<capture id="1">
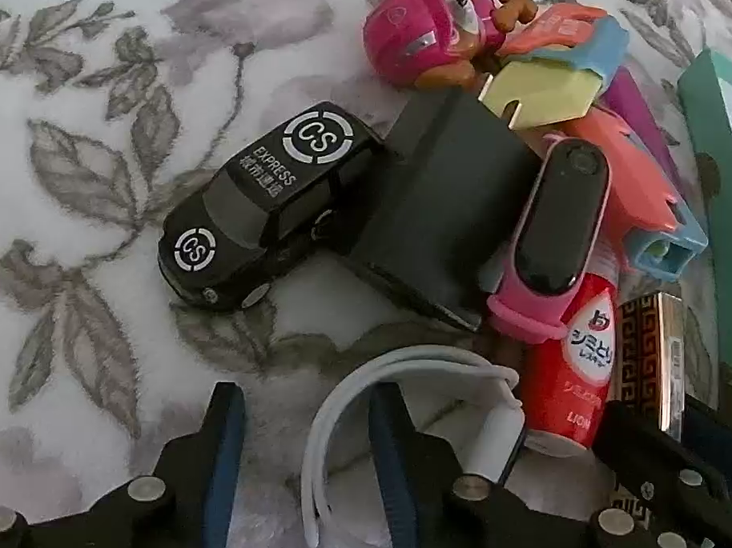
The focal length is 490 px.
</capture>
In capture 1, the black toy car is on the left.
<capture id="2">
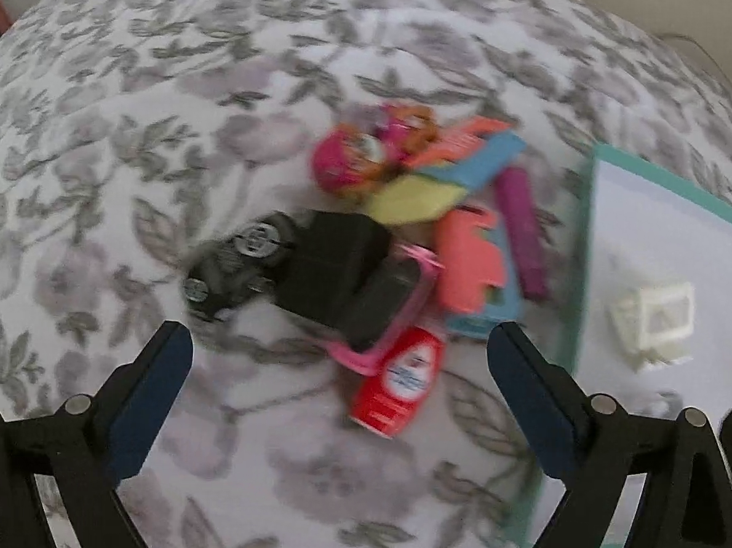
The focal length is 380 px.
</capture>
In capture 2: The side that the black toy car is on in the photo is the left.
